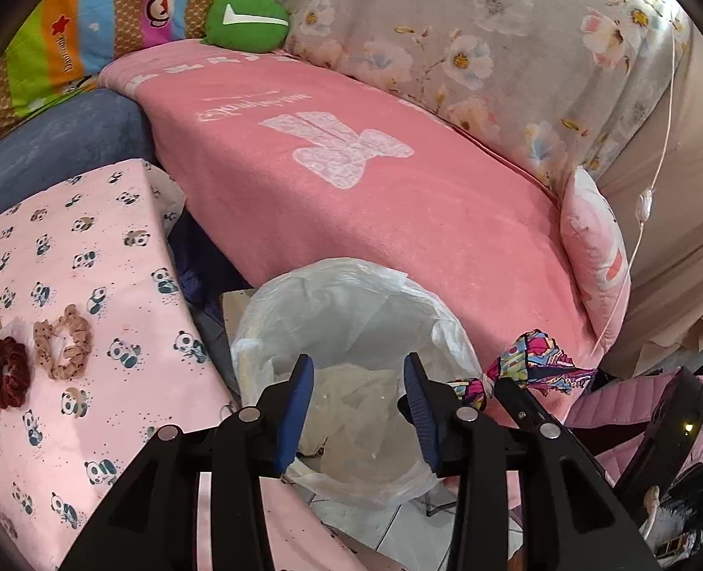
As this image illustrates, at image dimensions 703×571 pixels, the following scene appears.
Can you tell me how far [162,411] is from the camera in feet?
0.599

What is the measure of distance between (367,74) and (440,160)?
55.2 cm

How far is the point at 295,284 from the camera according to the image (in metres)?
0.290

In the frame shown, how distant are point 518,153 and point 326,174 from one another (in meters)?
0.692

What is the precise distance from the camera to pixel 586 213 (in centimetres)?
43.0

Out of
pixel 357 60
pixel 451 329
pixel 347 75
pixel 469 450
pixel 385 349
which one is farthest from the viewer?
pixel 347 75

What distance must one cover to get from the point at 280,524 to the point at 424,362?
0.257 m

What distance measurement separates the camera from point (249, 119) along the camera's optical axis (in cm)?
40.9

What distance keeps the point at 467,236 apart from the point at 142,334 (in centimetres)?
44.7

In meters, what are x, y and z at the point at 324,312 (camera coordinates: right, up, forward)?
(-0.035, -0.035, 0.374)

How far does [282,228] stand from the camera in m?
0.396

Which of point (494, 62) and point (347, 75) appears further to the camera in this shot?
point (347, 75)

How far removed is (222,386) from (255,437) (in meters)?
0.179

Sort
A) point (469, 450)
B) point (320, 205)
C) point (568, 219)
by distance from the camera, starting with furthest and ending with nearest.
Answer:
point (568, 219) → point (320, 205) → point (469, 450)

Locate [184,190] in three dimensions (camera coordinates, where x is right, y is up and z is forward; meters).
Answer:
(-0.353, 0.199, 0.502)

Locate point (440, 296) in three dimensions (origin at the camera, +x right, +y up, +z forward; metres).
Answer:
(0.108, -0.013, 0.337)

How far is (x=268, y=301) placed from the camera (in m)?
0.262

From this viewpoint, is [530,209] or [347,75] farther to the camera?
[347,75]

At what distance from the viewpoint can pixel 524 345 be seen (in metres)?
0.195

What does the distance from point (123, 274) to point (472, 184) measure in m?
0.621

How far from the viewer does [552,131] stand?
59.6cm

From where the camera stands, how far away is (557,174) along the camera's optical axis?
0.673 metres

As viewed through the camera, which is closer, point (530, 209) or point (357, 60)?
point (530, 209)
